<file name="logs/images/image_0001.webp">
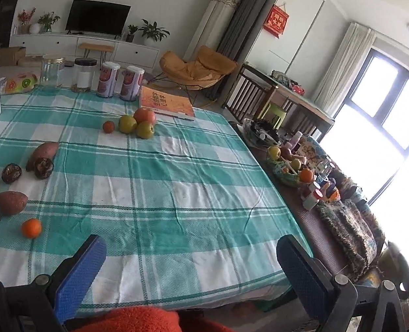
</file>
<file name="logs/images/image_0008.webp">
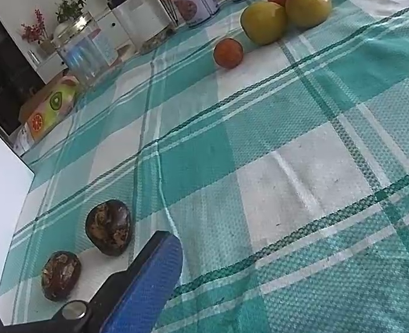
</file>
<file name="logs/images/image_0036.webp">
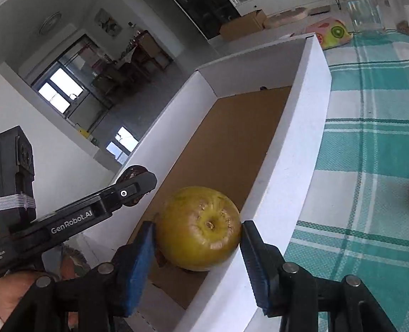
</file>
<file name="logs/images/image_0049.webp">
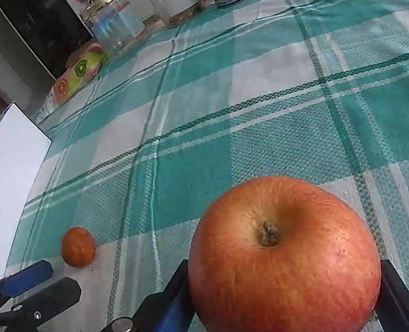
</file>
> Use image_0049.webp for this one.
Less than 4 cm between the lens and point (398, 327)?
No.
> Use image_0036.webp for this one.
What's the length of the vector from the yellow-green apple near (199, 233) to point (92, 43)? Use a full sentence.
distance from the yellow-green apple near (199, 233) to point (92, 43) is roughly 598.3 cm
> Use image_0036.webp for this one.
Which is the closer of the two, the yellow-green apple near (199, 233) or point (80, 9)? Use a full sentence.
Weighing the yellow-green apple near (199, 233) against point (80, 9) for camera distance, the nearer is the yellow-green apple near (199, 233).
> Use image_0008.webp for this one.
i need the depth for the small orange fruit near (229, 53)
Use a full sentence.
The small orange fruit near (229, 53) appears at a camera distance of 36.4 cm.
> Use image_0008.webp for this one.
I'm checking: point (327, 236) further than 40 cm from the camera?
No.
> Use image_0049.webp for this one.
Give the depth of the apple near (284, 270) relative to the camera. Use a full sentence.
Looking through the camera, the apple near (284, 270) is about 7.0 cm away.
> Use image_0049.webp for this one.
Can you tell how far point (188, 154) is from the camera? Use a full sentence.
Point (188, 154) sits 24.2 cm from the camera.
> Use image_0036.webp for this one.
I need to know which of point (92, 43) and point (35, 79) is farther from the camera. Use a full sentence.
Of the two, point (92, 43) and point (35, 79), the farther is point (92, 43).
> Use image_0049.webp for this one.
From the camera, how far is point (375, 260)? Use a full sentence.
The distance between the camera and point (375, 260) comes out to 7.8 cm.
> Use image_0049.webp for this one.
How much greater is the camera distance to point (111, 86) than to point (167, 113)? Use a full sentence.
Relative to the camera, point (111, 86) is deeper than point (167, 113) by 16.1 cm.
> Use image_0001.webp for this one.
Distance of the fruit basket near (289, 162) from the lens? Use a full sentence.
The z-distance from the camera to the fruit basket near (289, 162) is 90.2 cm.
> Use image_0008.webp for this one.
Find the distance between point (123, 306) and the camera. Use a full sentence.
Along the camera's viewing axis, point (123, 306) is 8.6 cm out.
